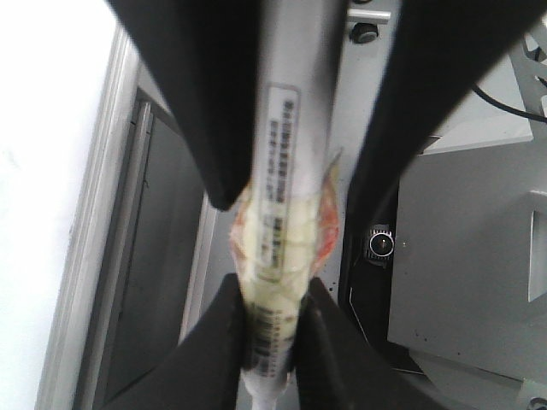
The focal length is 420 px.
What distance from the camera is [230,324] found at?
3.38 inches

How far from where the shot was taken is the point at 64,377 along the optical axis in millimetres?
237

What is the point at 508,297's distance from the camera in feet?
1.726

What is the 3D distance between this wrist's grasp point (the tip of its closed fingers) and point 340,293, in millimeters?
926

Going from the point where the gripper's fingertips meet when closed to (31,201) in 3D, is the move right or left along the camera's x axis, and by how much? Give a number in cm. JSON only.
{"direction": "left", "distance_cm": 12.7}

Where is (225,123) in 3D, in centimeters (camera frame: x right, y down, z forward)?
(-0.9, -1.1, 7.4)

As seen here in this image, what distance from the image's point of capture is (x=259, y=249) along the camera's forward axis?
0.087 metres

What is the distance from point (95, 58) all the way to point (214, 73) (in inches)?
8.34

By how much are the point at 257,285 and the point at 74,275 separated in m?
0.188

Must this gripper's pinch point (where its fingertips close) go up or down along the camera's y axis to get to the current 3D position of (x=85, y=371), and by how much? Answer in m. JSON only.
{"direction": "down", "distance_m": 0.080}

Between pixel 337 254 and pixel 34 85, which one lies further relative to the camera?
pixel 337 254

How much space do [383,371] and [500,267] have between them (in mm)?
552

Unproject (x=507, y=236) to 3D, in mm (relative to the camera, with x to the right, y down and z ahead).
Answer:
(298, 62, 543)

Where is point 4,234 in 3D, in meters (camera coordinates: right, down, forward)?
(-0.136, 0.023, 0.215)

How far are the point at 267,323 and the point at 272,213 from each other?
28mm

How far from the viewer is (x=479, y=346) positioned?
0.566 metres

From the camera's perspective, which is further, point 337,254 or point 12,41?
point 337,254

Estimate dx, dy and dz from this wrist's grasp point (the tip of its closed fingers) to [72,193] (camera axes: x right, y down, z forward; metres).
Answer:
(-0.114, -0.030, 0.125)

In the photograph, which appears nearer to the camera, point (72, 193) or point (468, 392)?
point (72, 193)

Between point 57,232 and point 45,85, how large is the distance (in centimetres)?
8.0

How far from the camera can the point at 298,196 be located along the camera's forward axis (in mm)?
82

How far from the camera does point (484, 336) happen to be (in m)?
0.558

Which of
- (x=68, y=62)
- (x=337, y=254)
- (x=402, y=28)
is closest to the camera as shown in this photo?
(x=402, y=28)

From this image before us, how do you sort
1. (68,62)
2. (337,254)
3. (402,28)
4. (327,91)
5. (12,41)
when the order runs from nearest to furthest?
1. (402,28)
2. (327,91)
3. (12,41)
4. (68,62)
5. (337,254)

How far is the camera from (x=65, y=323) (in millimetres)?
238

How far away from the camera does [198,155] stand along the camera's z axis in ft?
0.256
